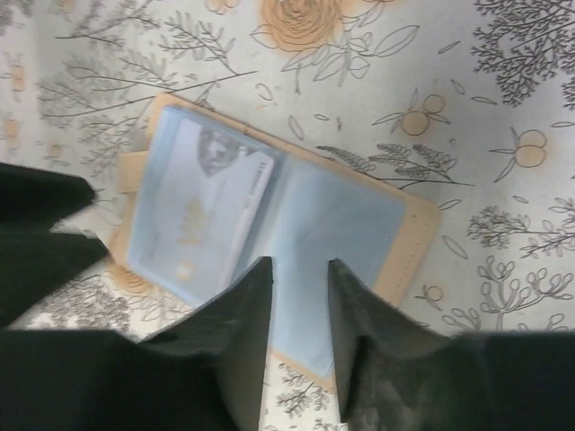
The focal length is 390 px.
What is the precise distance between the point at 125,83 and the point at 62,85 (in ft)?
0.164

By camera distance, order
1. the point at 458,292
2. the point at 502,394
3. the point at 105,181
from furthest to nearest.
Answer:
the point at 105,181, the point at 458,292, the point at 502,394

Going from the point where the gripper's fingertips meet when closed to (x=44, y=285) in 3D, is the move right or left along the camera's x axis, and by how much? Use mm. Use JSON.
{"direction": "left", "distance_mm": 84}

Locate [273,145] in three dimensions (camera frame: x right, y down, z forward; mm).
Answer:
(-7, -34, 194)

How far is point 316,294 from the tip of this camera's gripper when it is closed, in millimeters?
51

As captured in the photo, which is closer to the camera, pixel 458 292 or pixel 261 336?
pixel 261 336

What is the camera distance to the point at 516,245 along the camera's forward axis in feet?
0.520

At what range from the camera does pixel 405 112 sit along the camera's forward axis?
170 millimetres

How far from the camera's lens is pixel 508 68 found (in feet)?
0.503

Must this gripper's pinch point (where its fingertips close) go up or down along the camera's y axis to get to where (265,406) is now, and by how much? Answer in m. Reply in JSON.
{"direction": "down", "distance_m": 0.086}

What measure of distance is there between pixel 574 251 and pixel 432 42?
10.4 cm

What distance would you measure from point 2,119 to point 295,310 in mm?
238

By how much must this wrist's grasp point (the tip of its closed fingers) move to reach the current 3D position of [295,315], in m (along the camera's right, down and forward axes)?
(-0.001, 0.032, 0.052)

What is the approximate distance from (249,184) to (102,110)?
111 mm

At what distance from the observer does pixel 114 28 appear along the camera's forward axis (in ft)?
0.738

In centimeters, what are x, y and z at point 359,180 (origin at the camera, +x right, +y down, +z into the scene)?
(3.3, -1.6, 17.5)

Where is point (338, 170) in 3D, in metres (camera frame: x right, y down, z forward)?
(0.024, -0.021, 0.179)

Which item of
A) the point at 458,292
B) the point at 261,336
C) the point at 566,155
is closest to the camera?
the point at 261,336

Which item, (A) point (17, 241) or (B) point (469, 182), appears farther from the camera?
(B) point (469, 182)

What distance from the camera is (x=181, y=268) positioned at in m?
0.212

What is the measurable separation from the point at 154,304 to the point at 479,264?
0.181 meters

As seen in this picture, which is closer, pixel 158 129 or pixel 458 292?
pixel 458 292

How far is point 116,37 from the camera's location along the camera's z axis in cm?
22.5

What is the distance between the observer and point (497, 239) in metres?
0.161

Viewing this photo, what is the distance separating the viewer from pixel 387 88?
0.172 meters

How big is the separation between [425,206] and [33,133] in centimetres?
24.9

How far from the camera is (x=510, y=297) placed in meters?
0.161
